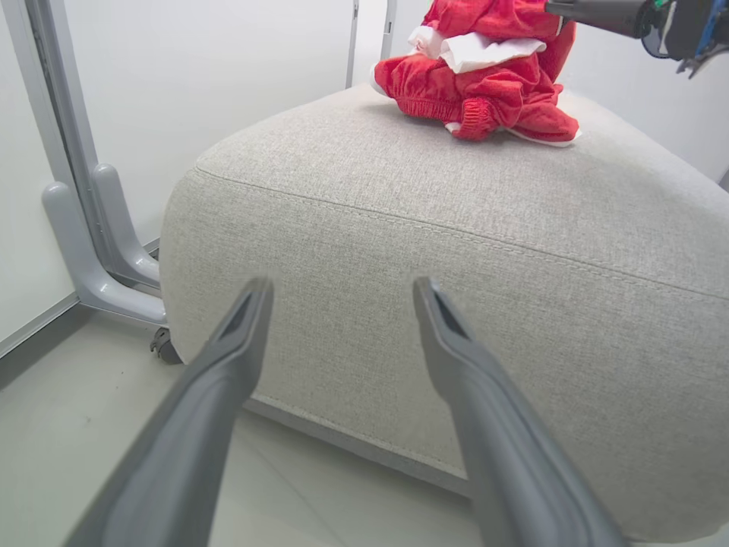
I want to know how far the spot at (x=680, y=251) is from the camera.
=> 24.4 cm
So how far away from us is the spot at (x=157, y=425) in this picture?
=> 6.2 cm
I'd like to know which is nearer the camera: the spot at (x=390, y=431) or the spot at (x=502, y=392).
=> the spot at (x=502, y=392)
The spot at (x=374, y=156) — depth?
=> 31.0 cm
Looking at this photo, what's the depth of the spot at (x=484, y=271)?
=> 25.2 cm
